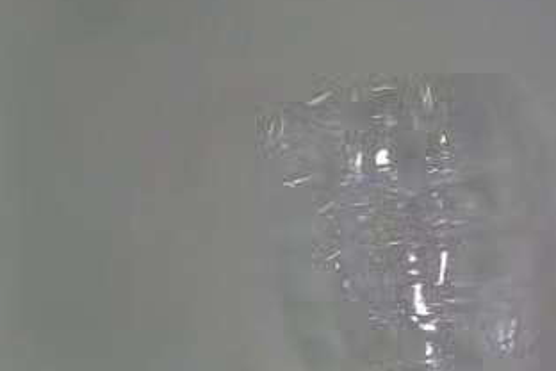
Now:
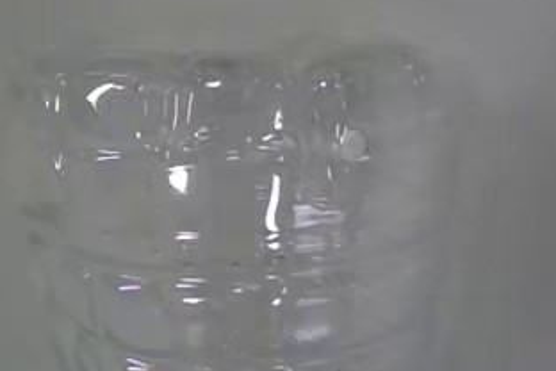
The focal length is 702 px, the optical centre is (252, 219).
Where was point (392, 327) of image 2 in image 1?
[518, 355]
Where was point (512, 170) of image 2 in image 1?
out of view
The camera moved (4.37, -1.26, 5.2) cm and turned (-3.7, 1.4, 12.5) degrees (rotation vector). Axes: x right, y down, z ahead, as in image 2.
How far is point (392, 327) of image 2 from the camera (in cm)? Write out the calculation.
Same point in image 1: (518, 355)
Lens distortion: small
Corrected for the turn = (518, 355) rotated by (3.7, -1.4, -12.5) degrees = (515, 250)
Parallax in x = 515 - 392 = 123 px
Pixels from centre = 515 - 252 = 263 px
Depth = (focal length · move right - pixels from centre · move ahead) / parallax = (702 · 4.37 - 263 · 5.2) / 123 = (3067.74 - 1367.6) / 123 = 1700.14 / 123 = 13.8 cm
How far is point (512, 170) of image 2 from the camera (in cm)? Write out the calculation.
Same point in image 1: out of view, so can't triangulate
Estimated depth ≈ 11.1 cm
